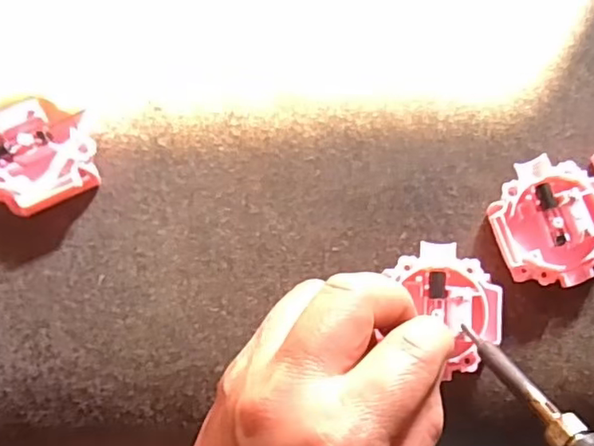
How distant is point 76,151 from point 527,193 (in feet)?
0.610

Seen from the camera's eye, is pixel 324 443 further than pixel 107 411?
No

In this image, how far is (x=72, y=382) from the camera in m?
0.266

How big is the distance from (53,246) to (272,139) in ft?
0.331

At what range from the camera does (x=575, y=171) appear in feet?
0.805

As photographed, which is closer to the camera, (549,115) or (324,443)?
(324,443)

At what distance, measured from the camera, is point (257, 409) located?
187mm

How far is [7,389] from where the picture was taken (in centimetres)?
26.9

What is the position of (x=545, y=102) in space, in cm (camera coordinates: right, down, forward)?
(11.3, -5.5, 26.7)

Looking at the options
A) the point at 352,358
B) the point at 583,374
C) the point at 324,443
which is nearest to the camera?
the point at 324,443

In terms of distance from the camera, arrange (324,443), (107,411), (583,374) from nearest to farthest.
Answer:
(324,443) → (583,374) → (107,411)

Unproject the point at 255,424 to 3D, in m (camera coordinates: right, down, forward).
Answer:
(-0.012, 0.062, 0.187)

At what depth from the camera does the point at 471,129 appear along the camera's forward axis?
26.7 centimetres

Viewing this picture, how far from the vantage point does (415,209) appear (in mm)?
263

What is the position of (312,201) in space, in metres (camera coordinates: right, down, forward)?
(0.008, -0.009, 0.270)

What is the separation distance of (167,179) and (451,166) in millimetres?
123

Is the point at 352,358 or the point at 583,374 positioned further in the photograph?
the point at 583,374

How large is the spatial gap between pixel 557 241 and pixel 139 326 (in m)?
0.178

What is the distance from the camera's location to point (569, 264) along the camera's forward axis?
239mm

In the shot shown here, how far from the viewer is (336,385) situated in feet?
0.606

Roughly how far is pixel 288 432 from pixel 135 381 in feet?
0.340

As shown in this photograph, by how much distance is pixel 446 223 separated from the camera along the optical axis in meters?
0.260

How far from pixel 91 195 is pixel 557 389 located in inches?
8.46
